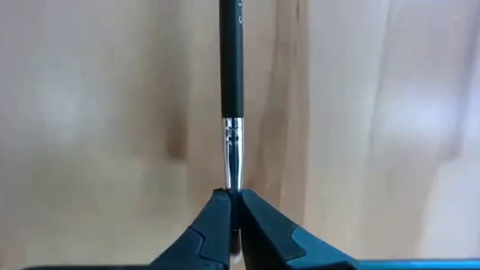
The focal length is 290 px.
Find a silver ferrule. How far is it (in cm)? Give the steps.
Pixel: (232, 122)
Endpoints: (233, 118), (233, 188)
Size in the image = 188 - 118 = 70 px
True size: about 2.5 cm
Depth = focal length * true size / size in the image = 290 * 2.5 / 70 = 10.4 cm
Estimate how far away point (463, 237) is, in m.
0.143
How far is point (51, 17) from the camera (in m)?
0.096
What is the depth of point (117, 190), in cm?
10.7
